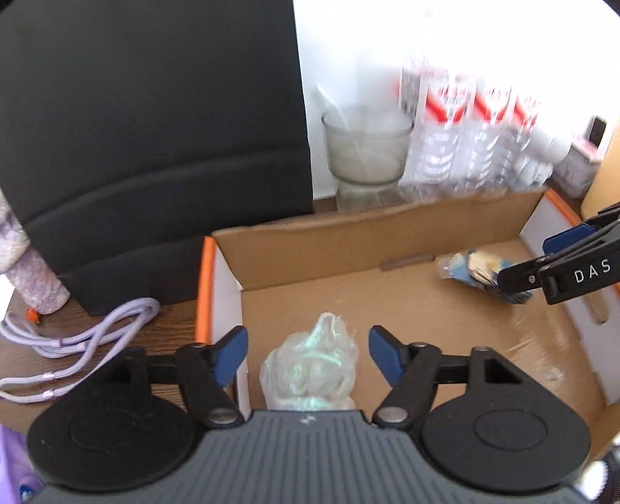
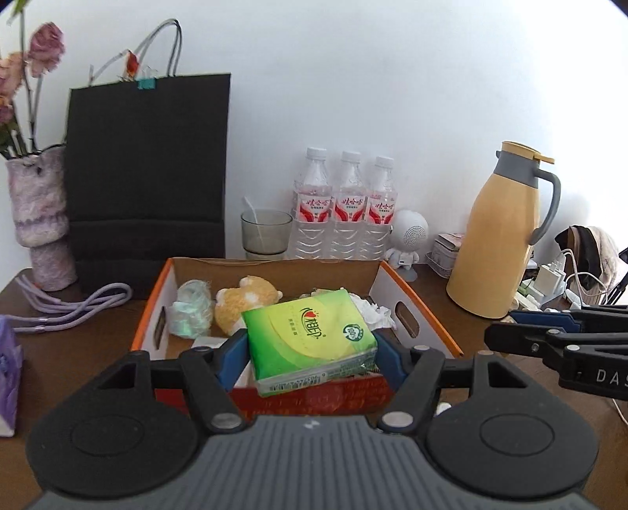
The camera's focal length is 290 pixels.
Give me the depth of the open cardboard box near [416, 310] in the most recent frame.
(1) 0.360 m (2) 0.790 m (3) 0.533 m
(1)

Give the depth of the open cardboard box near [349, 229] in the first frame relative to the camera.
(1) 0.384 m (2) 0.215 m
(2)

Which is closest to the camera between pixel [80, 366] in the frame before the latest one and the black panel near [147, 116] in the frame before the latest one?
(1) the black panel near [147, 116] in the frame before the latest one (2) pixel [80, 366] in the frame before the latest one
(1)

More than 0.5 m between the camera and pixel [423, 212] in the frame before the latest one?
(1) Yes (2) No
(2)

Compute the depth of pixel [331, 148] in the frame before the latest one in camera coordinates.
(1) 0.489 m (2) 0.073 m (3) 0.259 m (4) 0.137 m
(3)

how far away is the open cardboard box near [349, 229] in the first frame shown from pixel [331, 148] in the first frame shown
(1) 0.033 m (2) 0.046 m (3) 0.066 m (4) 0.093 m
(4)

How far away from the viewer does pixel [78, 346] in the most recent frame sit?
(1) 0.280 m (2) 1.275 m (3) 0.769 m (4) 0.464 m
(1)

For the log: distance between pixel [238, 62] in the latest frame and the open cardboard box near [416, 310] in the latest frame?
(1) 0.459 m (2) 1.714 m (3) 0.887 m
(1)

